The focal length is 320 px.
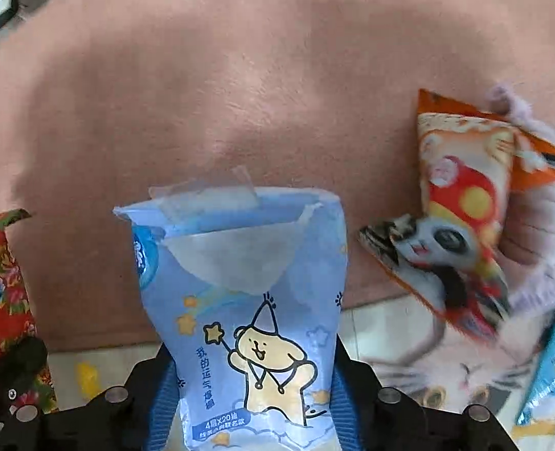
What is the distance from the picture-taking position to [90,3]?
121mm

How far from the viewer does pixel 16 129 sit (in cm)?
13.1

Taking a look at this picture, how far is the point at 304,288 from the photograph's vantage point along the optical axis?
0.282ft

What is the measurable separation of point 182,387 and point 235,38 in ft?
0.478

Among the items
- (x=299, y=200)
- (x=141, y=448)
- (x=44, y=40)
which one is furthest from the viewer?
(x=44, y=40)

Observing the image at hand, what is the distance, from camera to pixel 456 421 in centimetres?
6.2

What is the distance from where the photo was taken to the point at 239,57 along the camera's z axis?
0.129 meters

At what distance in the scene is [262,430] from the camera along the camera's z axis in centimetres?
8.9

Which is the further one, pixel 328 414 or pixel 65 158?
pixel 65 158

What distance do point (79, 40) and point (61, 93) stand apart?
0.105 feet

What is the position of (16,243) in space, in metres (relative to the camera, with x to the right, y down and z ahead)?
(-0.155, 0.007, 0.140)

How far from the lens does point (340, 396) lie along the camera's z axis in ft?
0.264

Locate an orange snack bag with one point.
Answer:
(464,208)

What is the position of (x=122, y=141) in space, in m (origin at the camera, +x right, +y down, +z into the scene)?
(-0.073, -0.042, 0.133)

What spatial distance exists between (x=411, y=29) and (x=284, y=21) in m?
0.066

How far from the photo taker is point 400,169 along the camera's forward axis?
0.140 m

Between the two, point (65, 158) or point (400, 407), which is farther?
point (65, 158)

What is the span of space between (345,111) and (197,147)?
6.8 centimetres

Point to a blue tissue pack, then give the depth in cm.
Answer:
(249, 315), 8.6 cm
